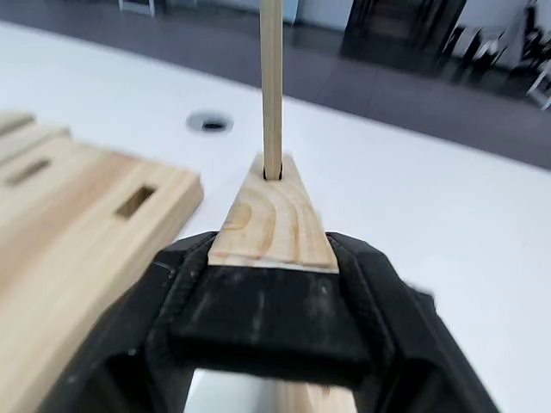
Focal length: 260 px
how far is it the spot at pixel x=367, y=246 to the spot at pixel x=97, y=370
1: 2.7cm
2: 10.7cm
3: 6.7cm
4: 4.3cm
3
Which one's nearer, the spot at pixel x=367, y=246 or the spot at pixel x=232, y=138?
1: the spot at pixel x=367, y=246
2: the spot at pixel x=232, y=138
1
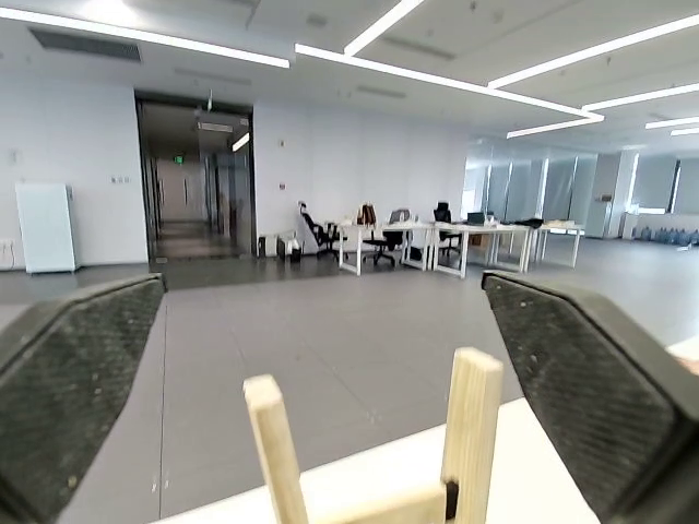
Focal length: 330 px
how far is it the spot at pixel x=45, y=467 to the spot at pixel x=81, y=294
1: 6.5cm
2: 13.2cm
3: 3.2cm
3
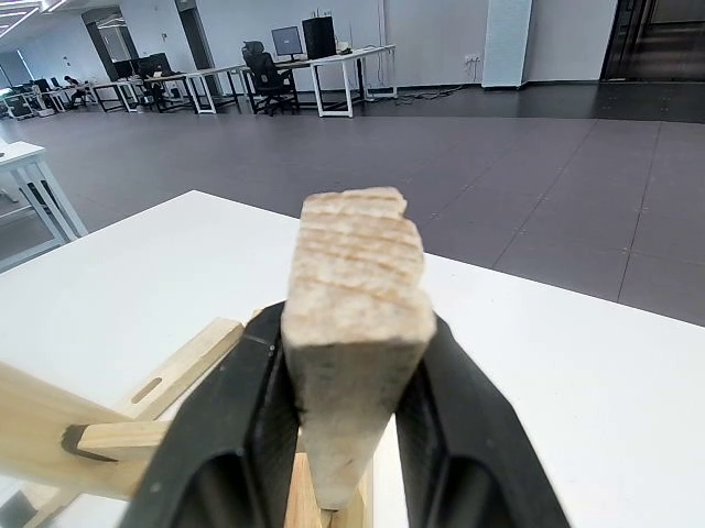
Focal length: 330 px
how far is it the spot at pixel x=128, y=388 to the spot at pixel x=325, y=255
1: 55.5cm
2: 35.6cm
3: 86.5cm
2
